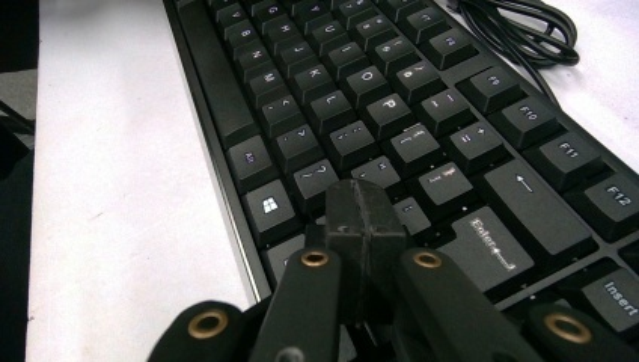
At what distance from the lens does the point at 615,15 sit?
165mm

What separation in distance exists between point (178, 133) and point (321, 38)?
87 mm

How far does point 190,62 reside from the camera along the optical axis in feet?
0.568

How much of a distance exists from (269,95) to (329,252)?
9.8 centimetres

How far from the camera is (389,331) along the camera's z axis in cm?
7.8

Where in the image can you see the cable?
[526, 26]

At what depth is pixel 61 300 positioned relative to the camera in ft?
0.436

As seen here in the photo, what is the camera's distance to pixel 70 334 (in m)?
0.125

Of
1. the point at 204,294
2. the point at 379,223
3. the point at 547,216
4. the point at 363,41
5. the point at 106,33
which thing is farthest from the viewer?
the point at 106,33

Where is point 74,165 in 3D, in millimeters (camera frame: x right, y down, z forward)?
(-127, -8, 169)

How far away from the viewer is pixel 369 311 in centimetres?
7.4

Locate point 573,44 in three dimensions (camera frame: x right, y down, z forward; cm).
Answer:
(11.6, -6.2, 14.9)

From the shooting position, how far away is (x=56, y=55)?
0.220 m

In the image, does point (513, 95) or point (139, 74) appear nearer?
point (513, 95)

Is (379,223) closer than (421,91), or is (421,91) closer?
(379,223)

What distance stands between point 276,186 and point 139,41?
166 mm

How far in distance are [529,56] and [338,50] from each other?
0.296 feet

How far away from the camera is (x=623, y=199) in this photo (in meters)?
0.098
